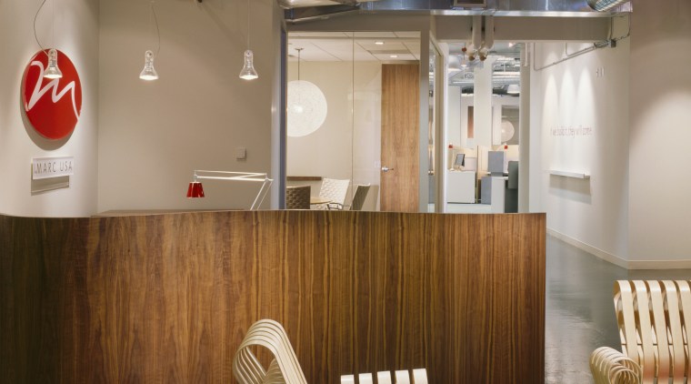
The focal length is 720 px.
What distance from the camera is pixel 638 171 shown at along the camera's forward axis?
8867mm

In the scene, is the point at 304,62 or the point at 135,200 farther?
the point at 304,62

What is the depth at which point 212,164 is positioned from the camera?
7.43 m

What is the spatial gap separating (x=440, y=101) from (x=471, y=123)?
1576 cm

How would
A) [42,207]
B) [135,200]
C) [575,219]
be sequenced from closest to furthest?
[42,207], [135,200], [575,219]

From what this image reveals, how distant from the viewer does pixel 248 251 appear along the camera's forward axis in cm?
402

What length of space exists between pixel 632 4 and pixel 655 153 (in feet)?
5.98

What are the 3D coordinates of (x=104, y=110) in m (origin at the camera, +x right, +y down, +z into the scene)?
(-2.42, -0.82, 7.24)

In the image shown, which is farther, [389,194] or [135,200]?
[389,194]

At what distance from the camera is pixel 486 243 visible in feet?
13.4

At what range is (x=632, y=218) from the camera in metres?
8.90

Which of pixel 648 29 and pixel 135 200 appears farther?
pixel 648 29

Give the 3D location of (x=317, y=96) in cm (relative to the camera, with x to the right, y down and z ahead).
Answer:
(-34, -116, 884)

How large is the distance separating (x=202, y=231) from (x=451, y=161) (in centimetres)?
1706

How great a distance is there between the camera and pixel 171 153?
738 cm

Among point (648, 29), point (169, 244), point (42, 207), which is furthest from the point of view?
point (648, 29)

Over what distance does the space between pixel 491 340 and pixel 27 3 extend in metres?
4.13

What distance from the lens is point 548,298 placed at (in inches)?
294

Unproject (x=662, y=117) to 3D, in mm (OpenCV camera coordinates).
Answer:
(3878, -907, 8844)

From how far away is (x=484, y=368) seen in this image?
4.07m

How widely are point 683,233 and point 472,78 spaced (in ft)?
45.4

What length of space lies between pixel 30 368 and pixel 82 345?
10.6 inches

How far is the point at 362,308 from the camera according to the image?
13.4 ft
